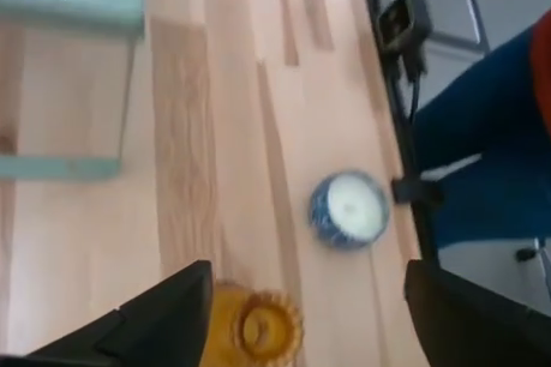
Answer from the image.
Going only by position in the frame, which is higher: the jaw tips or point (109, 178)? point (109, 178)
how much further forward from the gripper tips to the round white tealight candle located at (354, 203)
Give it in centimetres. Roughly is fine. 22
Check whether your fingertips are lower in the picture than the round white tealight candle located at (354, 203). yes
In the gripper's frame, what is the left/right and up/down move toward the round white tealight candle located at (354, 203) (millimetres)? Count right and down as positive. (57, 51)
